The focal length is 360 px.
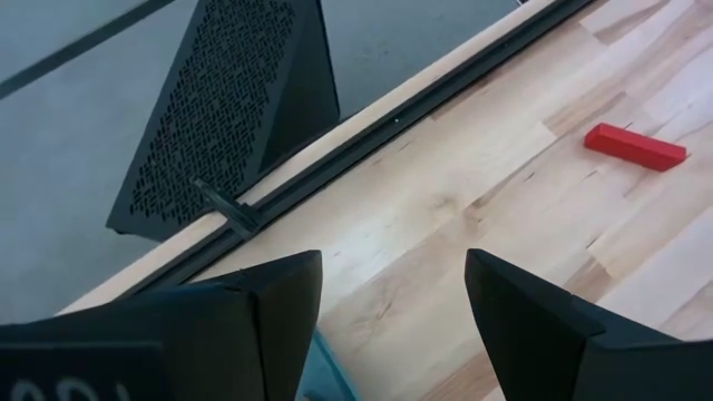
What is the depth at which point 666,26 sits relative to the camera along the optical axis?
0.383 metres

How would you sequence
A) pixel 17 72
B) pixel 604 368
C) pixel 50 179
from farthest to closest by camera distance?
pixel 17 72 > pixel 50 179 > pixel 604 368

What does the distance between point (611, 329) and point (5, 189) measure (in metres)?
1.807

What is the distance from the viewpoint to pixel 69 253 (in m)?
1.213

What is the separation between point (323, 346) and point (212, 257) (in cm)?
12.6

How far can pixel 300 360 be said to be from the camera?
84 millimetres

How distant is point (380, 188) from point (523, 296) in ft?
0.887

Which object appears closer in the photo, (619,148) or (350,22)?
(619,148)

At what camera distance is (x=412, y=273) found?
1.046ft

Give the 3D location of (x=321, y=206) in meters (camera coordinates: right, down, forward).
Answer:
(-0.036, 0.002, 0.339)

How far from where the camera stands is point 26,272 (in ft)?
3.938

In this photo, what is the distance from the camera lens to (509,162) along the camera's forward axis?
0.346 m

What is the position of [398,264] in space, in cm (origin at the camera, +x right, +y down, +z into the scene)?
(3.4, 5.4, 32.1)

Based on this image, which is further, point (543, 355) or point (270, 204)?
point (270, 204)

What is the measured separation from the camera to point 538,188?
1.105ft

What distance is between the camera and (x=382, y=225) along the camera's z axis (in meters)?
0.332

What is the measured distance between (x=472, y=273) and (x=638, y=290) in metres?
0.301

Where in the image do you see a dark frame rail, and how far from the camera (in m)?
(368, 146), 0.344 m
